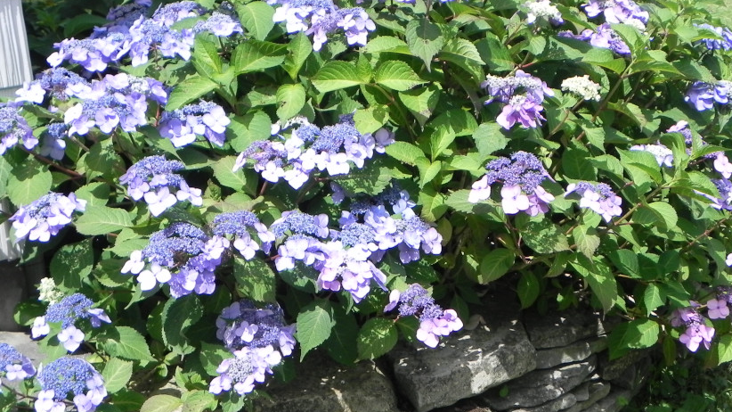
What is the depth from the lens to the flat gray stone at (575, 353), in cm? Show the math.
Opposite edges: (536, 360), (606, 344)
Physical size across the view ≈ 22.7 cm
Size in the image = √((606 − 536)² + (360 − 344)²) = 72 px
Focal length ≈ 850 px
Depth = focal length × physical size / size in the image = 850 × 22.7 / 72 = 268.0 cm
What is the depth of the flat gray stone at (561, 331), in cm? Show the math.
Opposite edges: (528, 336), (601, 321)
Physical size across the view ≈ 23.8 cm
Size in the image = √((601 − 528)² + (336 − 321)²) = 75 px
Depth = focal length × physical size / size in the image = 850 × 23.8 / 75 = 269.7 cm
